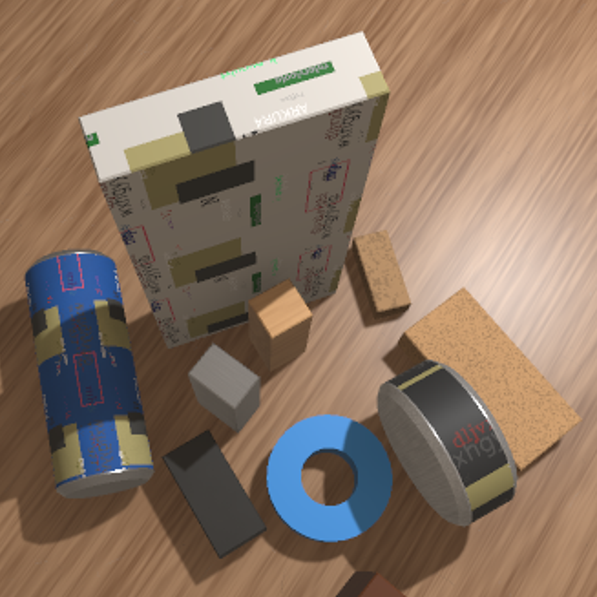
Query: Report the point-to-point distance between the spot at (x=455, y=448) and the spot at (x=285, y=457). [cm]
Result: 10
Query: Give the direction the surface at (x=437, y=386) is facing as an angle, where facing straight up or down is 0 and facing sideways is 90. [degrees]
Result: 36
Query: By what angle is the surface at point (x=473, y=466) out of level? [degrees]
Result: 25
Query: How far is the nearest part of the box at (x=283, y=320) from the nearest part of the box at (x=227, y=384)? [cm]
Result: 2
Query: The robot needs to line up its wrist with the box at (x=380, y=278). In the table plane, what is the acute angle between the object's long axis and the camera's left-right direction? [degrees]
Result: 75
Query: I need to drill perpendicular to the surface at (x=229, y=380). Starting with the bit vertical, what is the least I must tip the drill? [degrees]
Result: 0
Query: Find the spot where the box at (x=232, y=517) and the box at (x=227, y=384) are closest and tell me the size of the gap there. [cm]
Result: 1
